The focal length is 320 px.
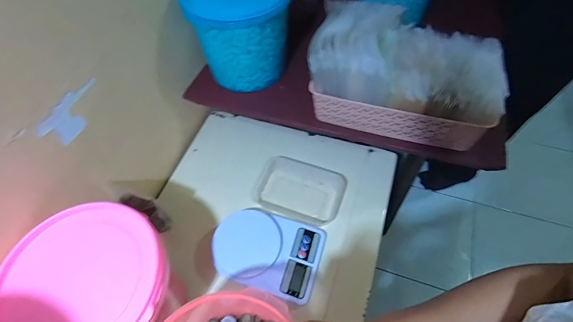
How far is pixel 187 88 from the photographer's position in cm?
72.7

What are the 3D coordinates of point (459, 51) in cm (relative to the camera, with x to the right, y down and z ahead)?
(32.2, -20.5, 60.5)

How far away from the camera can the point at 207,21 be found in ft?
1.871

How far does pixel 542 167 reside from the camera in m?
1.592

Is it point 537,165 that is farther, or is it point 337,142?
point 537,165

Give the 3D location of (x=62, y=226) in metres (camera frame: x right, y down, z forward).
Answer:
(-0.315, 0.093, 0.456)

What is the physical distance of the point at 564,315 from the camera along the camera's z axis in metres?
0.220

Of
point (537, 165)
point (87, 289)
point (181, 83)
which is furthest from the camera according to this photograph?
point (537, 165)

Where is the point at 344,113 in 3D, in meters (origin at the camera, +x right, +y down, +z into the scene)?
(0.109, -0.090, 0.608)

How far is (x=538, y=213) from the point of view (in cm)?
162.3

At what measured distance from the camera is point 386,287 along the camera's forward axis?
1.192 meters

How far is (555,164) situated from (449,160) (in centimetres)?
140.2

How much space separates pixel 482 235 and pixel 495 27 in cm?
100.0

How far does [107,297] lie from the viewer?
1.360 ft

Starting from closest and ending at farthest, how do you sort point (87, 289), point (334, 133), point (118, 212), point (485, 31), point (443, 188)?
point (87, 289)
point (118, 212)
point (334, 133)
point (485, 31)
point (443, 188)

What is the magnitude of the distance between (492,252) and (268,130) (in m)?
1.392

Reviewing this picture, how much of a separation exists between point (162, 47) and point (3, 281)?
0.481 metres

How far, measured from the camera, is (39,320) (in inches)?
15.63

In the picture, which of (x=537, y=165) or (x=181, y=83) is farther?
(x=537, y=165)

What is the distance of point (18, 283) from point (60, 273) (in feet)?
0.159

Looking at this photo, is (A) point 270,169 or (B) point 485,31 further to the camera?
(B) point 485,31

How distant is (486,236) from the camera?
151.6 cm

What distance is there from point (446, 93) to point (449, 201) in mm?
1042
